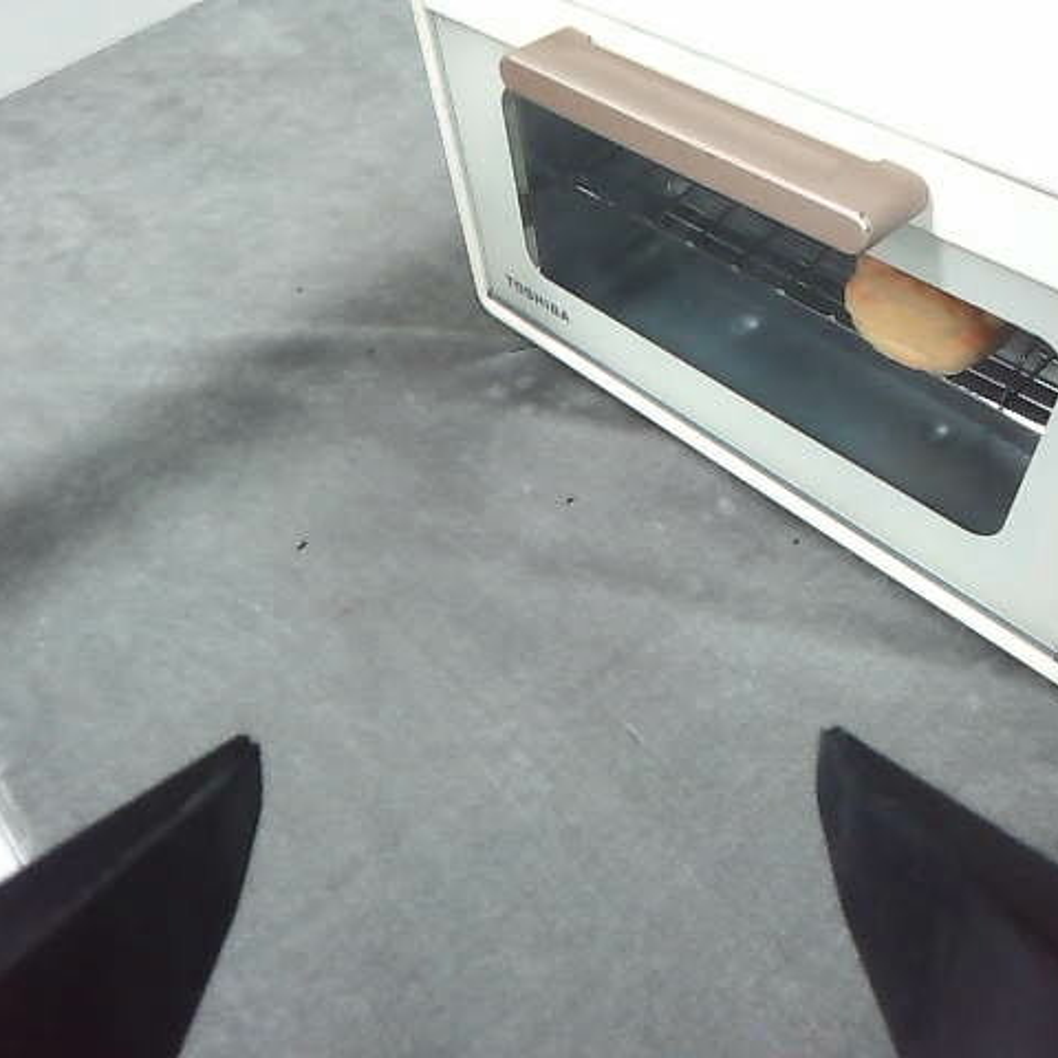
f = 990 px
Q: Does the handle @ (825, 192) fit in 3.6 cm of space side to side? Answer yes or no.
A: yes
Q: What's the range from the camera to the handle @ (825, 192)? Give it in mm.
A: 248 mm
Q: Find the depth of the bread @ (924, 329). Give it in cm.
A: 31.2 cm
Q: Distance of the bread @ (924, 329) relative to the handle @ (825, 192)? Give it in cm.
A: 8.4 cm
